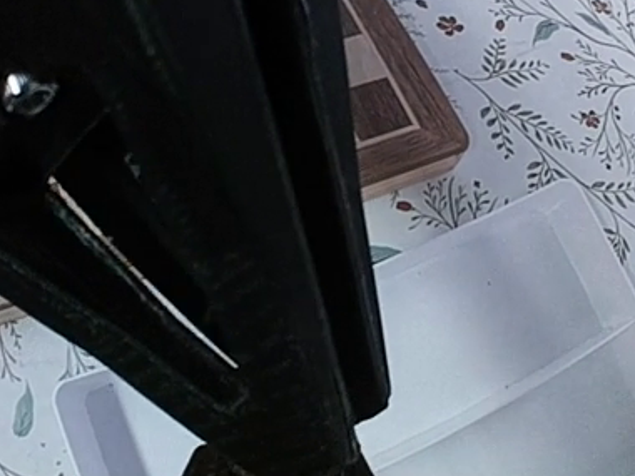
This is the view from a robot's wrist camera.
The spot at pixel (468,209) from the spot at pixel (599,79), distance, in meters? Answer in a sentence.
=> The vector from the spot at pixel (468,209) to the spot at pixel (599,79) has a length of 0.143 m.
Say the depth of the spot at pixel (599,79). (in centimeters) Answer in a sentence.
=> Along the camera's viewing axis, the spot at pixel (599,79) is 33.7 cm out.
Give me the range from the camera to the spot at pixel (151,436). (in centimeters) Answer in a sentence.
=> The spot at pixel (151,436) lies at roughly 24.4 cm from the camera.
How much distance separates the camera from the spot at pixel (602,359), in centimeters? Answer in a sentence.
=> The camera is separated from the spot at pixel (602,359) by 27.6 cm.
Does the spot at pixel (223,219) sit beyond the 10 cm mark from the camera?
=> No
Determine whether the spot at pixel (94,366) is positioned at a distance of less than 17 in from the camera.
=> Yes
